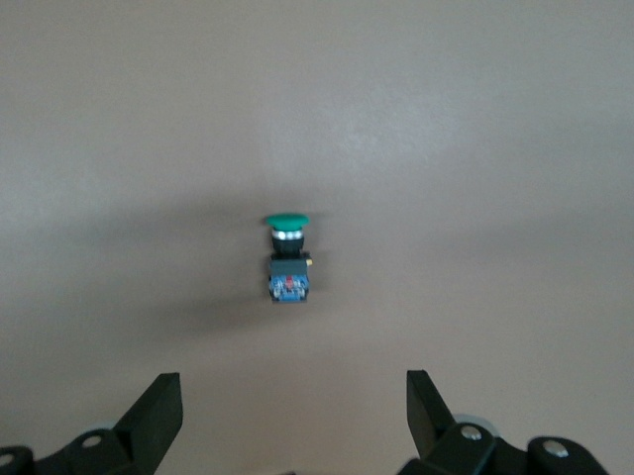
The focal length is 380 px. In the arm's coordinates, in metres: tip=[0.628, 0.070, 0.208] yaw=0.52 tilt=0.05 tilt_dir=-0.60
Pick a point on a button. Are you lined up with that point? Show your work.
Button: pixel (288, 259)
Where the gripper would land: (301, 271)
Gap right in the picture ≈ -0.012 m
Gap up in the picture ≈ 0.010 m
Picture right, in the arm's axes = (cos(yaw), sin(yaw)) = (cos(0.52), sin(0.52)) = (0.868, 0.497)
Picture up, in the arm's axes = (-sin(yaw), cos(yaw)) = (-0.497, 0.868)
Move = gap right × picture right + gap up × picture up = -0.012 × (0.868, 0.497) + 0.010 × (-0.497, 0.868) = (-0.015, 0.003) m
New position = tip + move = (0.628, 0.070) + (-0.015, 0.003) = (0.613, 0.073) m
Length of the move = √((-0.015)² + 0.003²) = 0.015 m
Lined up (within 0.02 m)? 0.015 < 0.02, so yes
